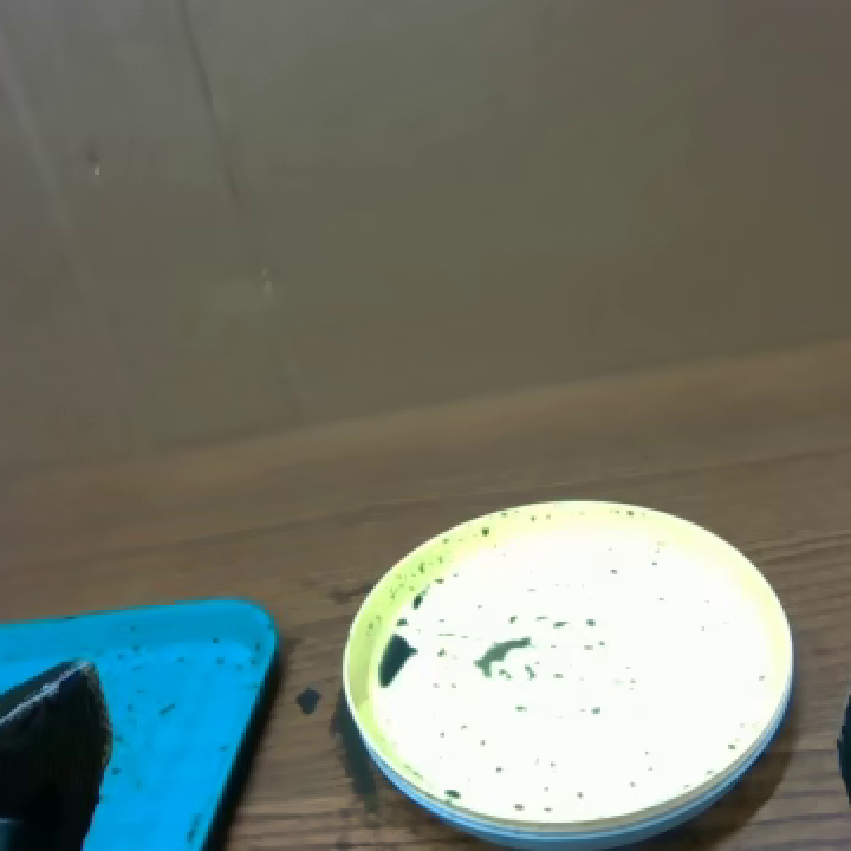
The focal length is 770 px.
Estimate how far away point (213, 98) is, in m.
0.537
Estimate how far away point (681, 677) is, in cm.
31.1
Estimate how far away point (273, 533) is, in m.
0.496
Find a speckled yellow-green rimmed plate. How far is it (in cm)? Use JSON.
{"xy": [568, 663], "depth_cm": 33.1}
